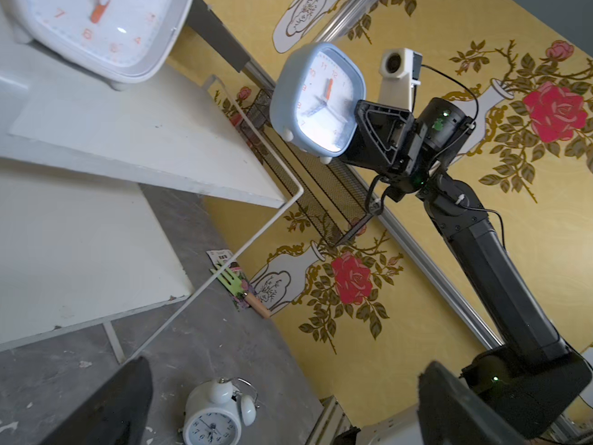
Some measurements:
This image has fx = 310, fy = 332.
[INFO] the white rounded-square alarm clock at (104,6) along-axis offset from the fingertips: 14.3 centimetres
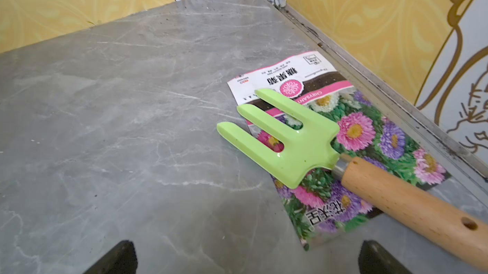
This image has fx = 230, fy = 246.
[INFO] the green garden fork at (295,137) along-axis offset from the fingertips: 11.2 centimetres
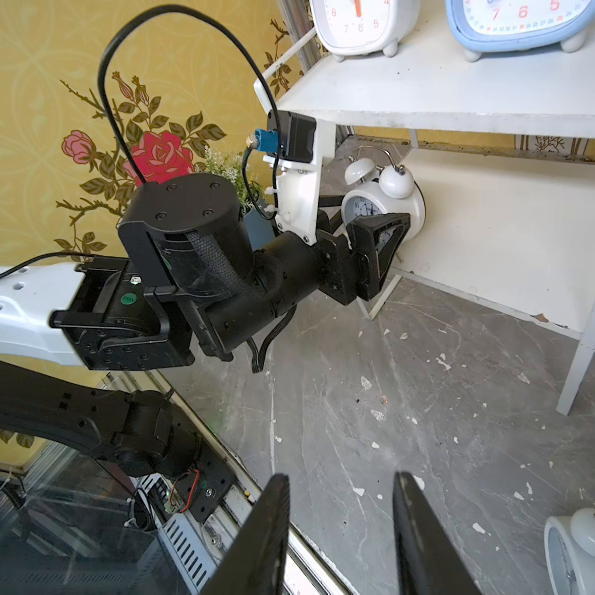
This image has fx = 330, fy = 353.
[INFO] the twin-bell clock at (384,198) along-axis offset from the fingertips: 27.9 centimetres
